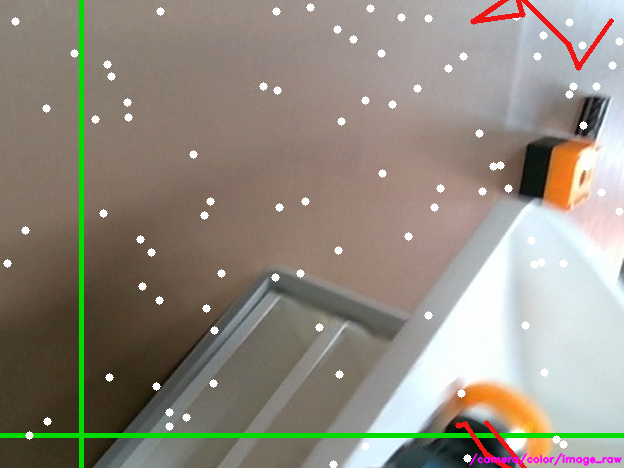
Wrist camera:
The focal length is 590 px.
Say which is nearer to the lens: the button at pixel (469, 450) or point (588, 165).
the button at pixel (469, 450)
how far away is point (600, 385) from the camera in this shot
~36.1 cm
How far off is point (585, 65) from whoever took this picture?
~85.9 cm
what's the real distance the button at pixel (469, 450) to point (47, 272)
~23.8 cm
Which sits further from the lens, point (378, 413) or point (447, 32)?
point (447, 32)
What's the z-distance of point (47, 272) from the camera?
~32.1 cm
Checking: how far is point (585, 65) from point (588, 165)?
~16.5 cm
